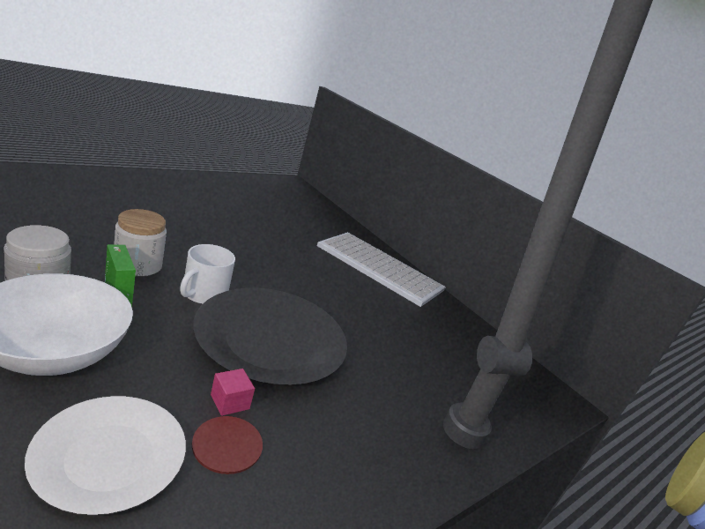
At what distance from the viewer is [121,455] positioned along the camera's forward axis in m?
0.572

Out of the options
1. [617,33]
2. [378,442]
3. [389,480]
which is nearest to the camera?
[617,33]

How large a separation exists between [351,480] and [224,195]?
35.38 inches

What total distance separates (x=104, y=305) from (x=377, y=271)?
1.959ft

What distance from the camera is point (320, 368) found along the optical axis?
2.589 ft

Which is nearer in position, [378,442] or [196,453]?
[196,453]

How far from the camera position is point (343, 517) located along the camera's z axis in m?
0.588

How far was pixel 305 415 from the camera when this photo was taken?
28.10 inches

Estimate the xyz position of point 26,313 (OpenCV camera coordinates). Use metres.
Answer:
(-0.463, 0.070, 0.704)

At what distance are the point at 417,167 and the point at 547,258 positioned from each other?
65.1 centimetres

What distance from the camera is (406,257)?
130.0 cm

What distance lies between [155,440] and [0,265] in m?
0.451

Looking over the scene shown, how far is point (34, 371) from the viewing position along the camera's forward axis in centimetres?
59.5

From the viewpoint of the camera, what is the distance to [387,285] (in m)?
1.128

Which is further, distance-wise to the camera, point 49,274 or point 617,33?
point 49,274

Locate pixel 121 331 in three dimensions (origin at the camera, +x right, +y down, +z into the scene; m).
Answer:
(-0.328, 0.094, 0.702)

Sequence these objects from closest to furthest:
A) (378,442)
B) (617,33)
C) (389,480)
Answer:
(617,33) → (389,480) → (378,442)

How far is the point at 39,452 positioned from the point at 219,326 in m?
0.326

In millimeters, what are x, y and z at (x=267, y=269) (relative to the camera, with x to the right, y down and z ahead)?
(-180, 10, 1048)

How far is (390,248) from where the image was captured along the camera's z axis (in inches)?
52.61

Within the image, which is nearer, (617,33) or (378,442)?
(617,33)

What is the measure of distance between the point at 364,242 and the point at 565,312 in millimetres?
513

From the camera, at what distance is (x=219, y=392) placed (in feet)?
2.191
